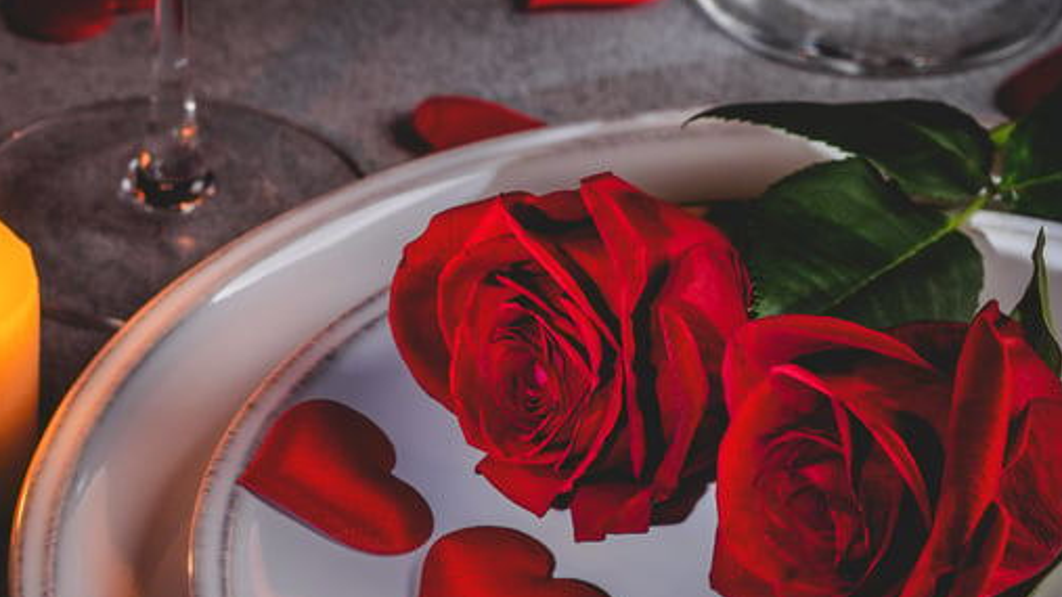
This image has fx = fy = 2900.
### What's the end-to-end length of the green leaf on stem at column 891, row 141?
Looks like 2.0 in.

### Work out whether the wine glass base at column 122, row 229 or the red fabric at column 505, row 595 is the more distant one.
The wine glass base is more distant.

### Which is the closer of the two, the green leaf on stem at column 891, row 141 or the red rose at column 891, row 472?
Looks like the red rose.

